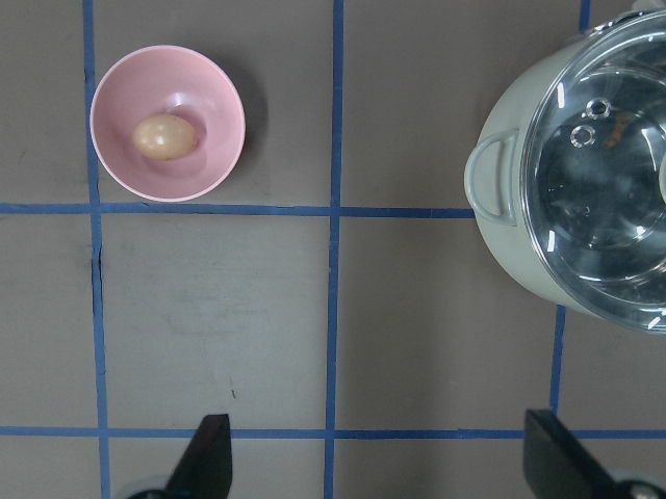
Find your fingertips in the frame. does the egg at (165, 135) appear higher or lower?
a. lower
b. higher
b.
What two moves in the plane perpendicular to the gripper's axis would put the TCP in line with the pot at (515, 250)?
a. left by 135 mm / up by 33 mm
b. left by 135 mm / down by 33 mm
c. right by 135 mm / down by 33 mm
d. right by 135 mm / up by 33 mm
d.
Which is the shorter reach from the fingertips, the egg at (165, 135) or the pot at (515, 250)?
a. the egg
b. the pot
b.
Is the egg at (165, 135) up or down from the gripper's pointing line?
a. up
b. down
a.
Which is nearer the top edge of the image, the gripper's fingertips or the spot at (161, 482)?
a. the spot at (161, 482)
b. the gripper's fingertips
b.
